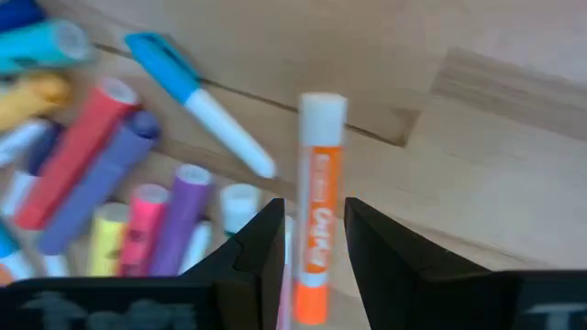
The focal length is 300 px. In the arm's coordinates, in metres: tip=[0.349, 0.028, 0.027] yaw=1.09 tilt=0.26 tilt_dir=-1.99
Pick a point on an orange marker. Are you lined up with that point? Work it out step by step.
Orange marker: at (317, 215)
Going straight down, the gripper lands at: (330, 185)
Error right in the image ≈ -0.005 m
Error up in the image ≈ -0.015 m
Image right, in the arm's axes = (cos(yaw), sin(yaw)) = (cos(1.09), sin(1.09)) = (0.462, 0.887)
Image up, in the arm's axes = (-sin(yaw), cos(yaw)) = (-0.887, 0.462)
Move = error right × image right + error up × image up = -0.005 × (0.462, 0.887) + (-0.015) × (-0.887, 0.462) = (0.011, -0.011) m
Target = tip + move = (0.349, 0.028) + (0.011, -0.011) = (0.360, 0.017) m
Distance to move = √(0.011² + (-0.011)²) = 0.016 m
Lined up (within 0.02 m)? 0.016 < 0.02, so yes
